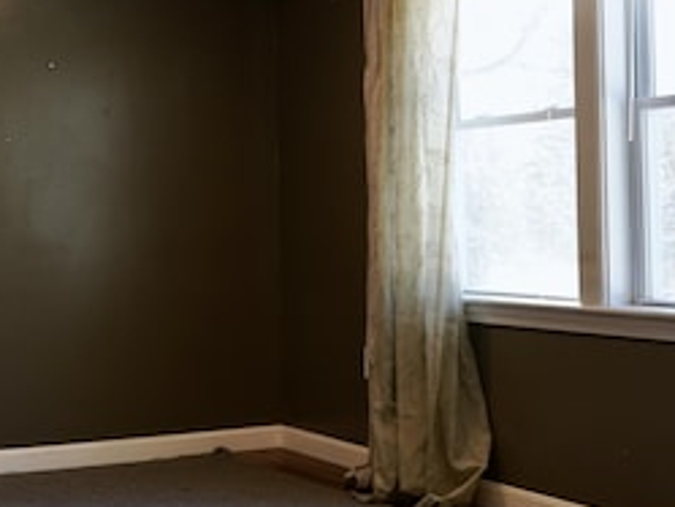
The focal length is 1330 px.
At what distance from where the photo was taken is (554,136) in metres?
4.28

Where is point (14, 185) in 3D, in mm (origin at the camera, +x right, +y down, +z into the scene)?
(-1245, -258, 5029)

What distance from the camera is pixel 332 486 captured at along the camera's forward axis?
482 centimetres

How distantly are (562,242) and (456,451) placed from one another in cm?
77

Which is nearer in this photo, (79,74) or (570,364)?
(570,364)

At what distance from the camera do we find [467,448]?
4451mm

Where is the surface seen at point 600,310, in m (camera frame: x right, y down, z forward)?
(0.76, 0.16, 4.03)

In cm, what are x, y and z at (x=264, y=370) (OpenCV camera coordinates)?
(-31, 48, 557)

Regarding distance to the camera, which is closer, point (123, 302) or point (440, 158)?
point (440, 158)

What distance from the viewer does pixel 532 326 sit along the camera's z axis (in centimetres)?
428

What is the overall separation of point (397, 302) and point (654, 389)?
983 millimetres

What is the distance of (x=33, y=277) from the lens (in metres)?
5.07

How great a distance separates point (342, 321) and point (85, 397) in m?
1.05

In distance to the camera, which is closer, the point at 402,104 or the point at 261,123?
the point at 402,104

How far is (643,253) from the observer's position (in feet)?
13.2

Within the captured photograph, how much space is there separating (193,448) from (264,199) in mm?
1062

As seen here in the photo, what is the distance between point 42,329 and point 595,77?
91.1 inches

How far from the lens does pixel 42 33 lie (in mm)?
5072

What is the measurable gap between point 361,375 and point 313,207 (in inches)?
28.1

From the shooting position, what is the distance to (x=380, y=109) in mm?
4660
